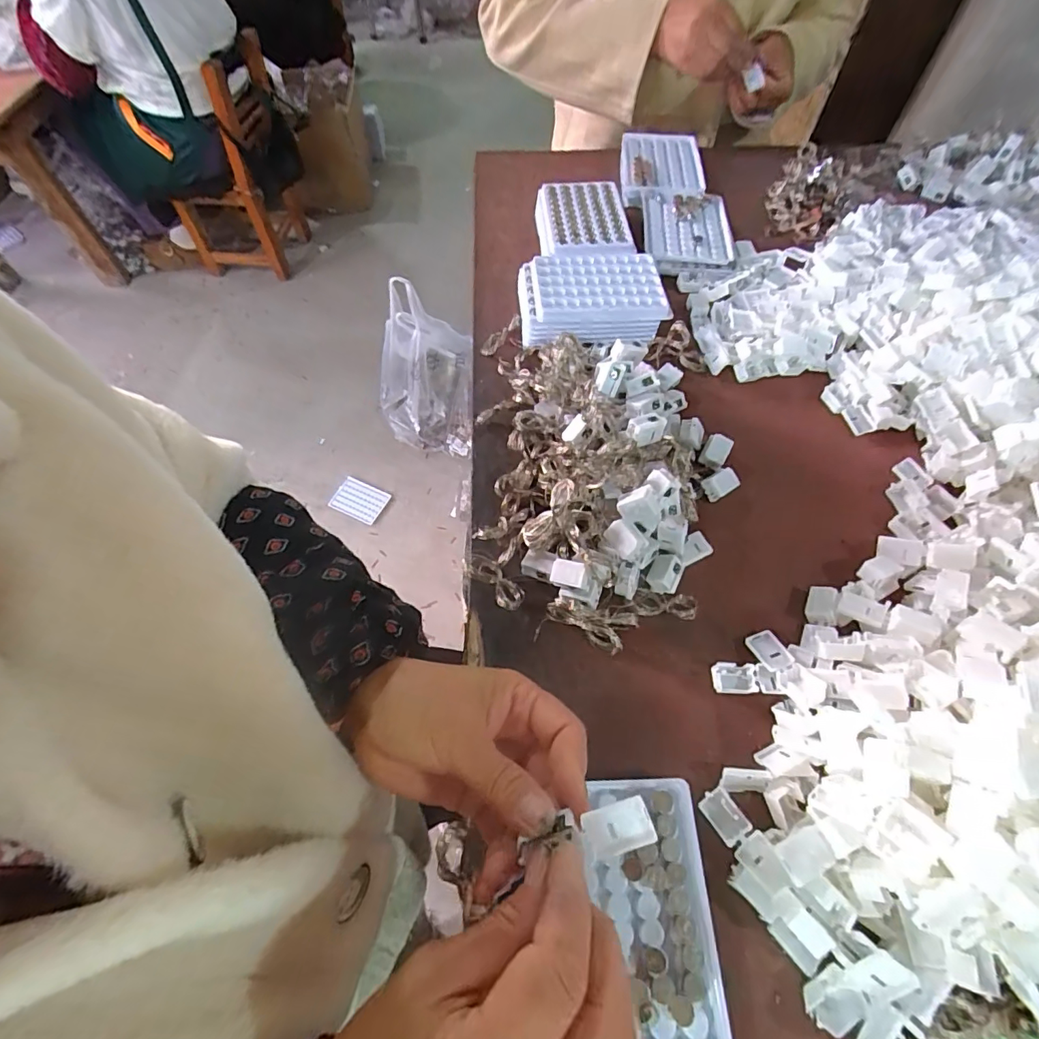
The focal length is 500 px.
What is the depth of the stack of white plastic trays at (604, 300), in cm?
49.1
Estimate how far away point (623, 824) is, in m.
0.20
